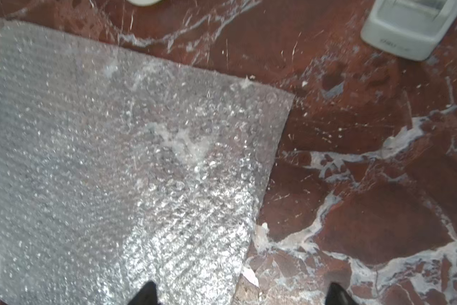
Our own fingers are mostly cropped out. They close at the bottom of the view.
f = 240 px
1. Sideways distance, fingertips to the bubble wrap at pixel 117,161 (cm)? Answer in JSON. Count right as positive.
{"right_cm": -13.1}
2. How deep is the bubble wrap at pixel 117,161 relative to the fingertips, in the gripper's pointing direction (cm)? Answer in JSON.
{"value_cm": 16.2}
